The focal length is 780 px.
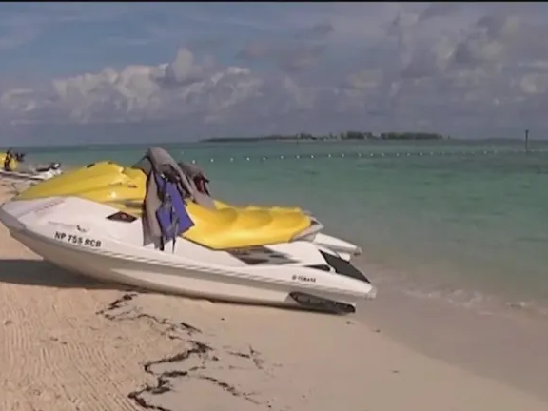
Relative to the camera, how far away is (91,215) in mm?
7005

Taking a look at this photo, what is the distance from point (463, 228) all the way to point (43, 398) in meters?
7.99

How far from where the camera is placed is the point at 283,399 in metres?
4.65

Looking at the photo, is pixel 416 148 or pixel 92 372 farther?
pixel 416 148

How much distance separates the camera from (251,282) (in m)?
7.03

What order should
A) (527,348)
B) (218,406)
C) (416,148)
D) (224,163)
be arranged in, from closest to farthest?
(218,406) < (527,348) < (224,163) < (416,148)

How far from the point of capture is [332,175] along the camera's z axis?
21757 mm

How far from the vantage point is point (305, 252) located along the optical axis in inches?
282

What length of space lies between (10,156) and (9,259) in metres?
9.69

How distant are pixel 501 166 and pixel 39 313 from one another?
10160 mm

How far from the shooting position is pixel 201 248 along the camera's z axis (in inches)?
276

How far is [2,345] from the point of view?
18.2ft

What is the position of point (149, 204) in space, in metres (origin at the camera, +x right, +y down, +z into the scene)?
(-1.11, -0.01, 6.98)

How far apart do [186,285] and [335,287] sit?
4.42ft

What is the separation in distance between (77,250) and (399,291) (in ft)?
11.0

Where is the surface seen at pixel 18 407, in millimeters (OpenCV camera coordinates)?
(-1421, 1125, 4312)

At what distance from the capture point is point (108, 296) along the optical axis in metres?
7.22

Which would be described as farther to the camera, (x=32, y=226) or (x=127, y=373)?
(x=32, y=226)

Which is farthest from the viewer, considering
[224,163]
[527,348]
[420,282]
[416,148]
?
[416,148]

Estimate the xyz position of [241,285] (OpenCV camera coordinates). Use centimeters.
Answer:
(-30, 72, 706)

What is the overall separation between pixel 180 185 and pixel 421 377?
3048 mm

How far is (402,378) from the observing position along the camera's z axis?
519 cm
